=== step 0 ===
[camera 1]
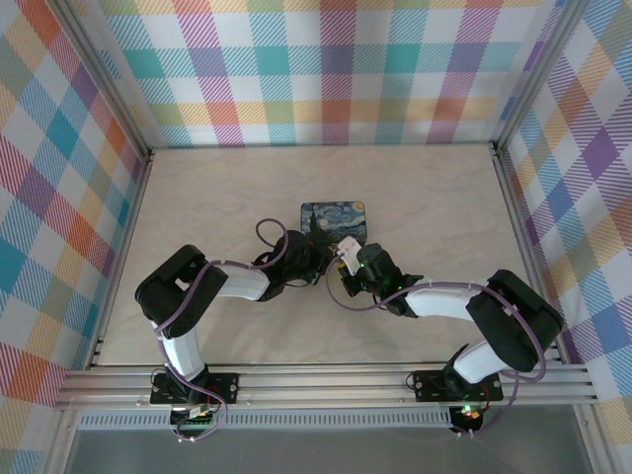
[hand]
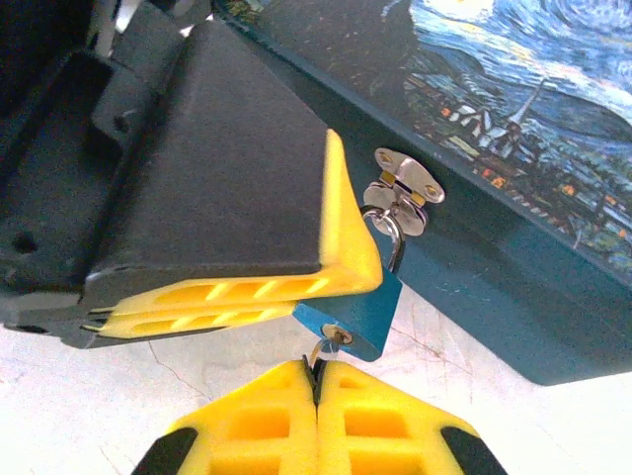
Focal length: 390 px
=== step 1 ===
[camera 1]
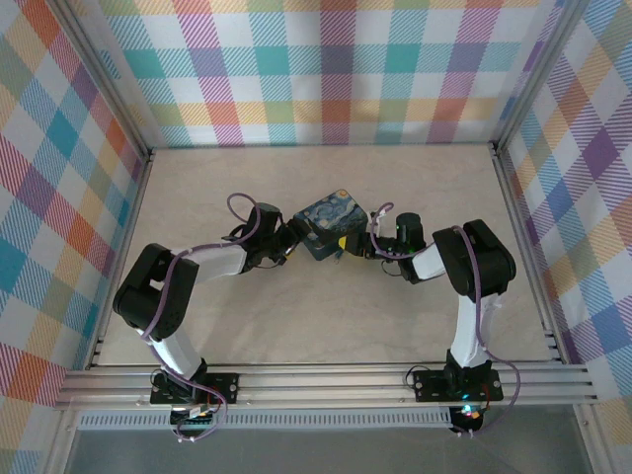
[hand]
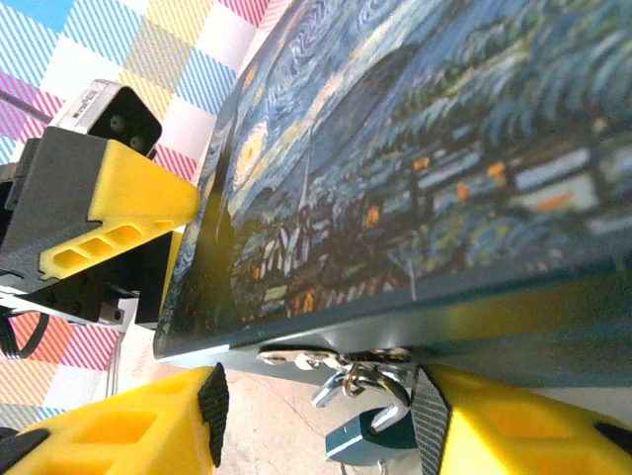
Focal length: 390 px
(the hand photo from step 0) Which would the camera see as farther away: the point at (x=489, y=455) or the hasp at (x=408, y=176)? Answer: hasp at (x=408, y=176)
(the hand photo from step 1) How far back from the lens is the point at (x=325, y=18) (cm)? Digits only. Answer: 11.5
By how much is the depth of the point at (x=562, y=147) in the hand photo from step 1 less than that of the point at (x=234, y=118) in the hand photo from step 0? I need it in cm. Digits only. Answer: 2.8
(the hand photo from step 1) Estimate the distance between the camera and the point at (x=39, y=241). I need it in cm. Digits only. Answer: 13.1
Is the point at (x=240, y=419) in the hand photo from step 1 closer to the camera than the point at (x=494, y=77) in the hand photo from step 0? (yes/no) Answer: no
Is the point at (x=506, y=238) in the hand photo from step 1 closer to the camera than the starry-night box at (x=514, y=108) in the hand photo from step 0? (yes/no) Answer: yes
